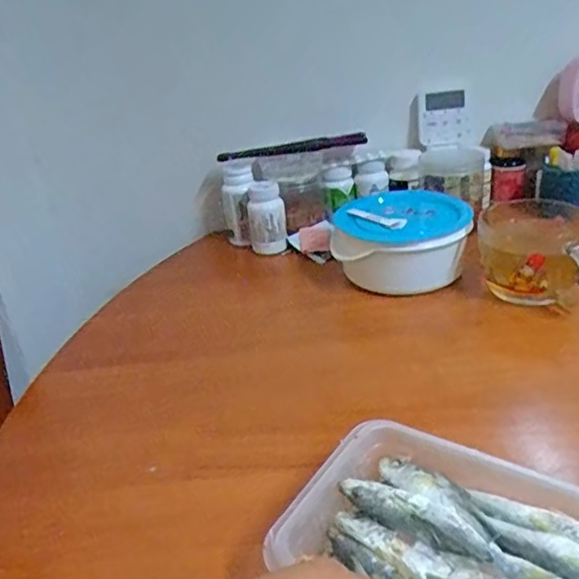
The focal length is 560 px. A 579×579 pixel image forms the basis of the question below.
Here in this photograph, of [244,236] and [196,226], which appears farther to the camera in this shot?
[196,226]

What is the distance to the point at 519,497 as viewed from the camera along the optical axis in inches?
12.64

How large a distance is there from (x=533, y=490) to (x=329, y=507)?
0.380ft

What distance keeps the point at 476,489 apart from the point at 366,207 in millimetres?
421

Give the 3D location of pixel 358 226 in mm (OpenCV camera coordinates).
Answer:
(79, -72, 642)

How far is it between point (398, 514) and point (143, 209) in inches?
24.35

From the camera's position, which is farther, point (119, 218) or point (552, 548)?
point (119, 218)

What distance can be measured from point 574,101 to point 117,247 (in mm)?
707

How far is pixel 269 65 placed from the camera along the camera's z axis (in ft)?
2.343

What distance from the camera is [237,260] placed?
0.793 metres

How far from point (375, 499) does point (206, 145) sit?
1.883ft

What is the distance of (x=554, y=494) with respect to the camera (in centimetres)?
31.2

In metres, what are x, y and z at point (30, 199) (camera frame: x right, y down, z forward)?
(-0.309, -0.108, 0.673)

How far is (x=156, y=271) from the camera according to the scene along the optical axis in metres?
0.761

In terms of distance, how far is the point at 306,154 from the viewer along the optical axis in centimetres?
81.0

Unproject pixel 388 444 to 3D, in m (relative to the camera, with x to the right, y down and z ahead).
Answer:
(0.063, 0.099, 0.360)

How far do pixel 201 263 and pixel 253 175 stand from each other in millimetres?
146

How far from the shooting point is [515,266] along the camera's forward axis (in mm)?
557

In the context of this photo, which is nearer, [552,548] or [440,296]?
[552,548]

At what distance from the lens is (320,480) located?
1.085 ft

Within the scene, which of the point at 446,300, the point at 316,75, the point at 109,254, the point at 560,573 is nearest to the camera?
the point at 560,573

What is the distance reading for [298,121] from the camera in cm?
85.0

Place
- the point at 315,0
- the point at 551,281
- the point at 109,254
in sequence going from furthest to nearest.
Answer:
1. the point at 109,254
2. the point at 315,0
3. the point at 551,281
